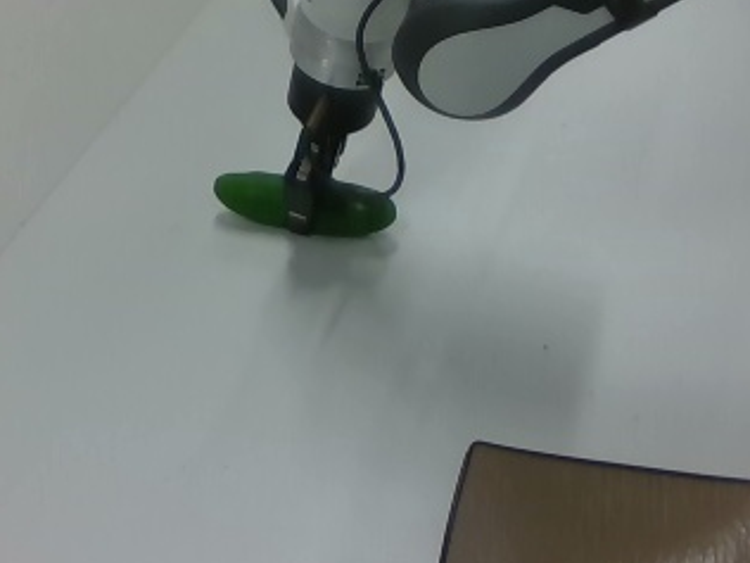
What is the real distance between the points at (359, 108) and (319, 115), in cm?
3.3
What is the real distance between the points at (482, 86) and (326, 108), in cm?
19.1
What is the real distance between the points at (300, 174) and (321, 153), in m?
0.026
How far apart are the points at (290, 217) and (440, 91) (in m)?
0.282
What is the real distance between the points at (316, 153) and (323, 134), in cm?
1.9
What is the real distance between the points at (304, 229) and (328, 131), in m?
0.124
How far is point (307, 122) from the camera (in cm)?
116.6
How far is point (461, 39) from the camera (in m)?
0.968
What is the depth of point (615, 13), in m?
0.944
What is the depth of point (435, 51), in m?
0.976
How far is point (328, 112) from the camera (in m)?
1.150
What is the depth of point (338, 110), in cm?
114.6
